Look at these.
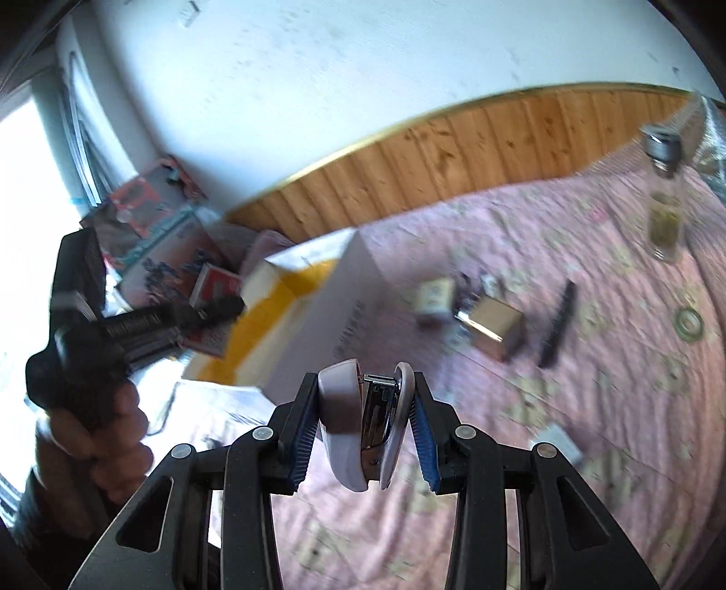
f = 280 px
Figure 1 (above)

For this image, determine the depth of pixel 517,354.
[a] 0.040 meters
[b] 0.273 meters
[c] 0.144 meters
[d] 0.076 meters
b
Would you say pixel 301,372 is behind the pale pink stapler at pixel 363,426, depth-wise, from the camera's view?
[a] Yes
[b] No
a
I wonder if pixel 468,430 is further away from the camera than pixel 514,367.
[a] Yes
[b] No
b
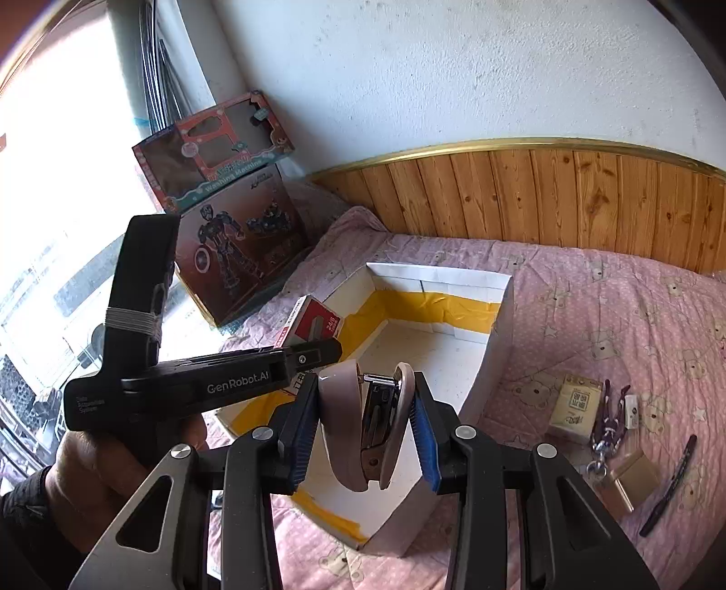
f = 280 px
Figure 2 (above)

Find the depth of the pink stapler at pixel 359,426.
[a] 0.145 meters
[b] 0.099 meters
b
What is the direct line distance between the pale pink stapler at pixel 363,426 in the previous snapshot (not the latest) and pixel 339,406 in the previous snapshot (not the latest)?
0.014 meters
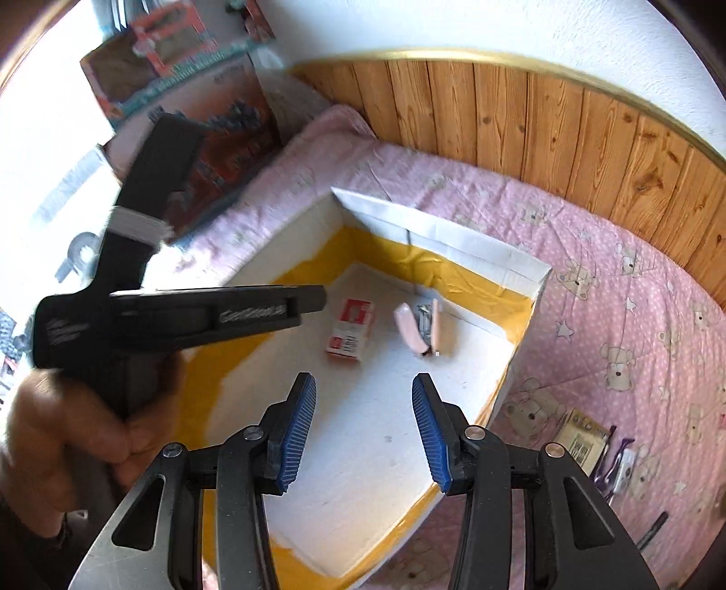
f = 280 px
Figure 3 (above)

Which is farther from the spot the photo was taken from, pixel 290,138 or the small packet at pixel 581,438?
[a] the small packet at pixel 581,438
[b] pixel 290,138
b
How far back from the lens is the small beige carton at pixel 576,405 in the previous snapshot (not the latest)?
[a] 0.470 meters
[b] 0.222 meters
b
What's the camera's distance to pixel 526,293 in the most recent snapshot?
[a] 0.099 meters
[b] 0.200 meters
b
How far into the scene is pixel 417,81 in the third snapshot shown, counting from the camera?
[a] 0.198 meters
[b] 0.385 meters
b
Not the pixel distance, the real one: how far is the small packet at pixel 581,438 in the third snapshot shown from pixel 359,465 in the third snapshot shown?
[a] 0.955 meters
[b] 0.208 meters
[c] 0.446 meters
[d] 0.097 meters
b
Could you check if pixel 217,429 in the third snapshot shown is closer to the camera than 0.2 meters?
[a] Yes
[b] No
b
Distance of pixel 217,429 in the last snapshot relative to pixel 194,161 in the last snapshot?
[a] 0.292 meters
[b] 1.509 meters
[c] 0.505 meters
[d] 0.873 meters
a
